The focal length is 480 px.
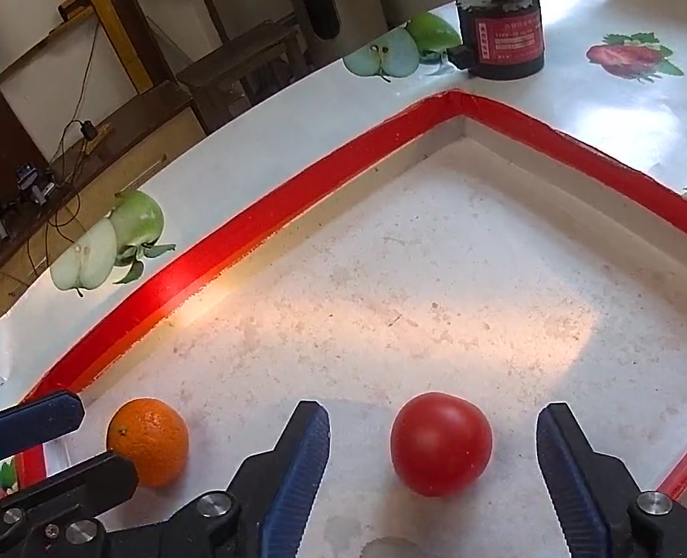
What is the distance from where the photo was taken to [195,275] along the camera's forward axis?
0.227 metres

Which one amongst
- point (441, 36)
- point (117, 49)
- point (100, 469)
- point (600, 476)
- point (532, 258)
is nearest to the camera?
point (600, 476)

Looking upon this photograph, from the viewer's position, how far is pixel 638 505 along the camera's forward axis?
66mm

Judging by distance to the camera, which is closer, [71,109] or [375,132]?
[375,132]

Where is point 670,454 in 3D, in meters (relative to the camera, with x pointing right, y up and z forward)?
(0.106, -0.059, 0.122)

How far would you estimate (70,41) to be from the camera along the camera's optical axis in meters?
1.523

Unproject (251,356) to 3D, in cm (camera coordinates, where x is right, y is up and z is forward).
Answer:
(-4.1, -3.4, 20.8)

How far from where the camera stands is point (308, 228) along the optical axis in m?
0.244

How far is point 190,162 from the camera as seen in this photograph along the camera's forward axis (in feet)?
0.997

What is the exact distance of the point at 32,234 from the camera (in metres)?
1.422

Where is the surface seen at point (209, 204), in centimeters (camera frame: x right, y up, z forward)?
(-8.6, 4.6, 29.1)

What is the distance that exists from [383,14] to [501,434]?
7.257 feet

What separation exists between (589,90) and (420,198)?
0.145m

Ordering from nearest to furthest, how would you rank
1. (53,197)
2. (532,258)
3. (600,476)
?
(600,476) < (532,258) < (53,197)

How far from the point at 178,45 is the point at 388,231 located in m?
1.957

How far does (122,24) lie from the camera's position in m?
1.555

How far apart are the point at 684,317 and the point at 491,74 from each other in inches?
8.54

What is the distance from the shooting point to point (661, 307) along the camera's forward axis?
0.155 m

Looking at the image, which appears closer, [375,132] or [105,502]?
[105,502]

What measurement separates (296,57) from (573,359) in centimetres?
149.6

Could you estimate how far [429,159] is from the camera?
0.255m

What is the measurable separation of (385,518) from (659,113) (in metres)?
0.266

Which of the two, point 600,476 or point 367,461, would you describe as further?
point 367,461
